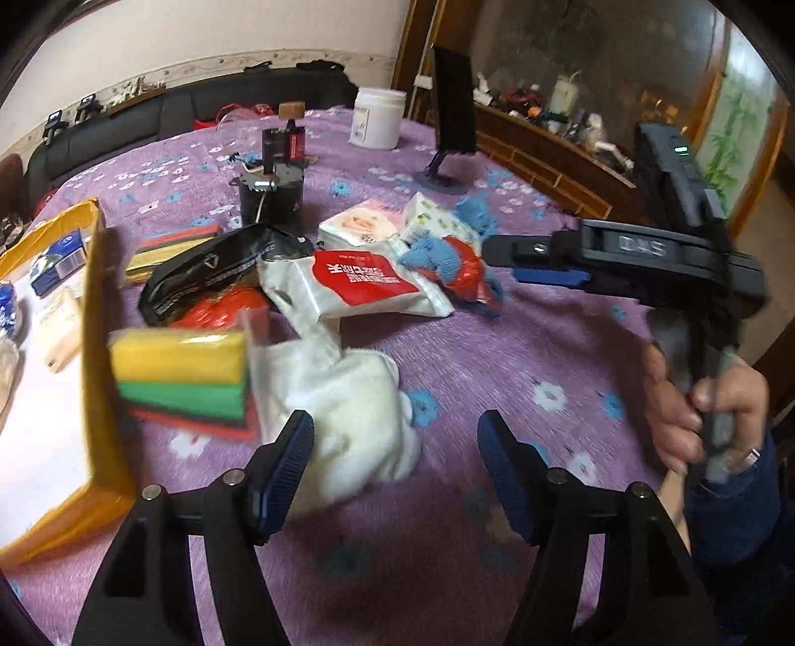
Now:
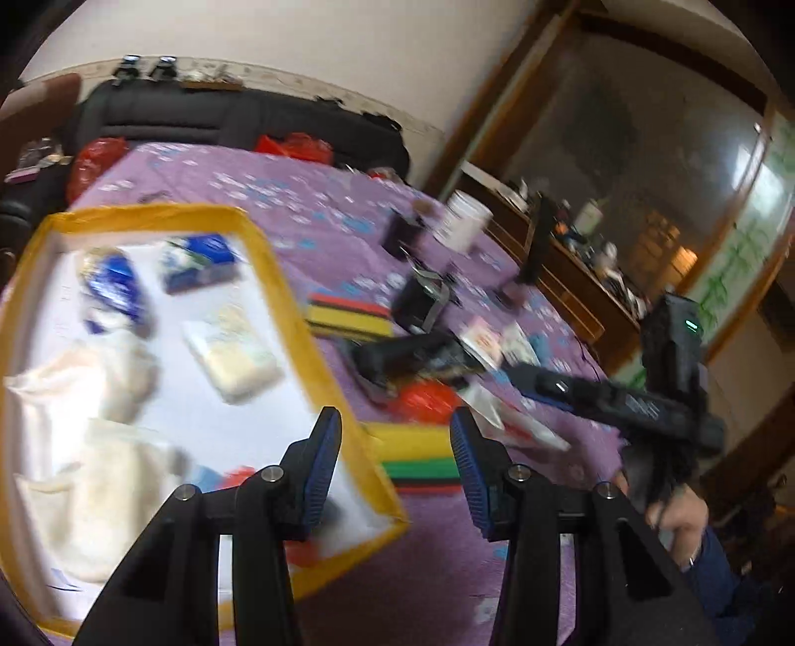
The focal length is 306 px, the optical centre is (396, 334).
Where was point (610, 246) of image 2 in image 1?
[593, 117]
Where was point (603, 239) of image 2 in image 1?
[585, 113]
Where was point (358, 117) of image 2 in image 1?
[291, 69]
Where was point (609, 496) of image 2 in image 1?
on the gripper
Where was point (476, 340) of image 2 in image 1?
[343, 223]
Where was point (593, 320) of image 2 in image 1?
[596, 201]
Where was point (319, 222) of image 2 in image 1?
[198, 173]
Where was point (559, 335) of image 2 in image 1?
[531, 207]
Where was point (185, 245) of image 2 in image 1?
[46, 252]
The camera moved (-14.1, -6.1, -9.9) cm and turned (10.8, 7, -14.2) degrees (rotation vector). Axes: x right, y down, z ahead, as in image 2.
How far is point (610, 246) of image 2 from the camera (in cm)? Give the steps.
In image 1: (593, 117)
Lens distortion: too large to triangulate
Depth by eye ≈ 94.8 cm
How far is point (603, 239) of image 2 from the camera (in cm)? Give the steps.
In image 1: (585, 113)
Lens distortion: too large to triangulate
Depth by eye ≈ 103.6 cm
